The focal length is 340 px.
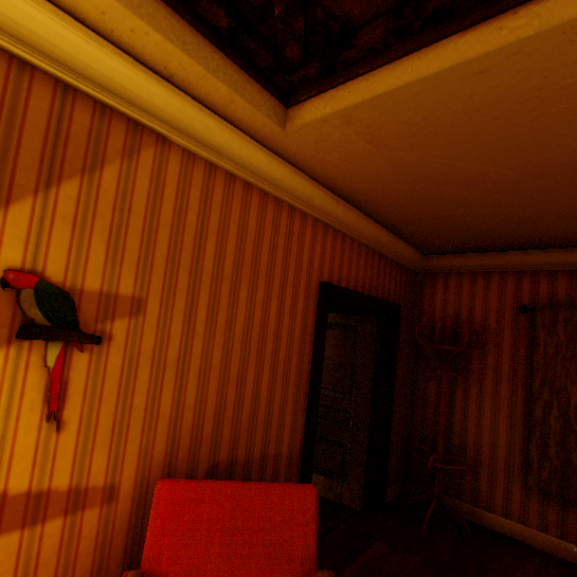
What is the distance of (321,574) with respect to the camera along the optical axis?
1553 millimetres

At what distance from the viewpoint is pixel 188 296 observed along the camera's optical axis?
201 centimetres

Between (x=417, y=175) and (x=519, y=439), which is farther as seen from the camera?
(x=519, y=439)

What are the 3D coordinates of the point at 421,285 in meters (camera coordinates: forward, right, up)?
(4.75, 1.86, 0.04)

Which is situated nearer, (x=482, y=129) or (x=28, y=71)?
(x=28, y=71)

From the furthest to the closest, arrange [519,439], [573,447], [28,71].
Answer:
[519,439], [573,447], [28,71]

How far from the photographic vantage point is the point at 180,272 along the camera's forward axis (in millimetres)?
1968

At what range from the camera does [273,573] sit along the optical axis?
5.20 ft

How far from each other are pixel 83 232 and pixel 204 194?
0.75 meters

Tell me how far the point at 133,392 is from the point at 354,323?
2.97m

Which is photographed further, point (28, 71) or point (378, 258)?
point (378, 258)

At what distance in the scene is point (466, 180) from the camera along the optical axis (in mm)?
2486

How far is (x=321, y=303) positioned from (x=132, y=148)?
1.84 m

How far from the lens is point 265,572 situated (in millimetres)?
1582

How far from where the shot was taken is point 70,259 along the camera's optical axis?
154 cm

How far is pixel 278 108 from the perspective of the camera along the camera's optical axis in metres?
2.02

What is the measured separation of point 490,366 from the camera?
160 inches

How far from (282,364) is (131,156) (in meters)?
1.73

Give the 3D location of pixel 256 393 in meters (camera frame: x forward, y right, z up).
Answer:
(2.44, -0.23, -0.76)

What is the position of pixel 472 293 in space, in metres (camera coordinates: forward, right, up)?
(4.32, 2.34, -0.07)

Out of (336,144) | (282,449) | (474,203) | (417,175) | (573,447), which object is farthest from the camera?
(573,447)

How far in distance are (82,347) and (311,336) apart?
181cm

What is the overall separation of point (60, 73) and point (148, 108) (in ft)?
1.27
